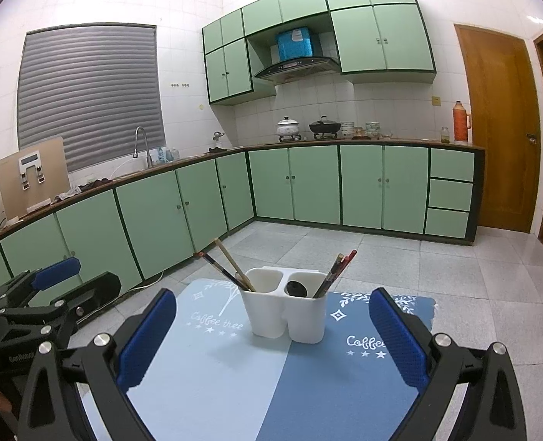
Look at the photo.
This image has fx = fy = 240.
Operator: Farther one, the white two-compartment utensil holder seen at x=286, y=307 or pixel x=214, y=165?
Robot: pixel x=214, y=165
Operator: Has pixel x=452, y=229 got more than 70 centimetres of space between it and the camera?
Robot: yes
Operator: what depth is pixel x=447, y=266 at
Use centimeters. A rough figure will do. Write numbers in words.
Robot: one hundred twenty-five centimetres
Operator: hey which is further back, the blue two-tone mat seen at x=234, y=389 or pixel x=277, y=230
Robot: pixel x=277, y=230
Operator: Depth check: is pixel x=298, y=361 in front of pixel x=374, y=239 from the camera's point of view?
Robot: yes
Operator: how about pixel x=131, y=177, is it farther than 58 centimetres from the camera
Robot: yes
Operator: If I drew a straight line from the blue two-tone mat seen at x=234, y=389 to the white two-compartment utensil holder seen at x=286, y=307, how long would it be in centimeters? A rough figure will do. Write numbers in words.
Robot: seventeen centimetres
Operator: Can you estimate how far pixel x=277, y=230 is from pixel x=374, y=239 in centimeters? A rough figure will do. Write numbers in words.
Robot: ninety centimetres
